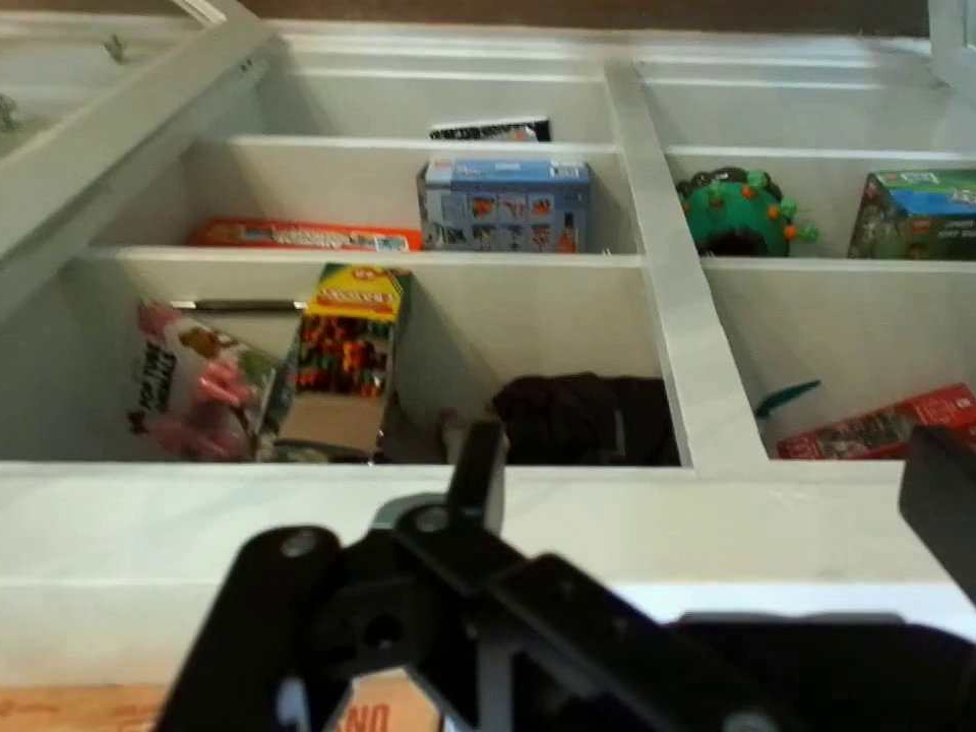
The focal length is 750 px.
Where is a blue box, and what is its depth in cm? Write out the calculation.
Position in the image: (498, 204)
Endpoints: (419, 203), (588, 207)
Size in pixels = √((588 - 419)² + (207 - 203)²) = 169 px
True size ≈ 19.8 cm
Depth = focal length × true size / size in pixels = 750 × 19.8 / 169 = 87.9 cm
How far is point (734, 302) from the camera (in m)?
0.711
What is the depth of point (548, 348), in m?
0.724
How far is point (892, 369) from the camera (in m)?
0.765
